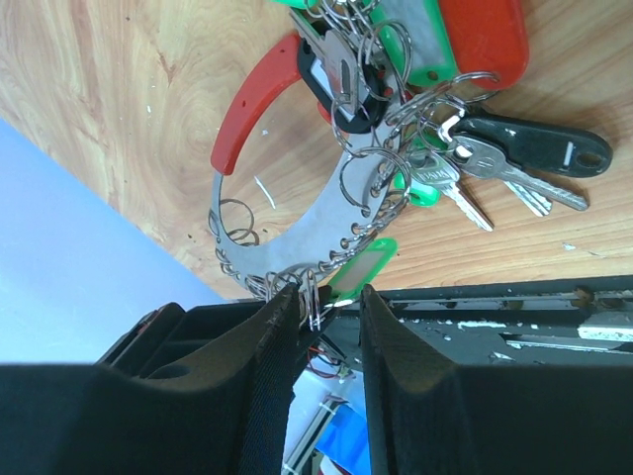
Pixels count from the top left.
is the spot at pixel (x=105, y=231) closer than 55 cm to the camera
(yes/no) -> No.
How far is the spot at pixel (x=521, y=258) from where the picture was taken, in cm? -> 18.7 cm.
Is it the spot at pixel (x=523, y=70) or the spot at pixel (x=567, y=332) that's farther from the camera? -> The spot at pixel (x=567, y=332).
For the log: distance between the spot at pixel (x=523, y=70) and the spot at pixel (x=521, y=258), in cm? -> 9.9 cm.
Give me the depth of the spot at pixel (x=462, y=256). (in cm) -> 21.5 cm.
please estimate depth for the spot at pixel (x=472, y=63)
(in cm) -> 11.9 cm.
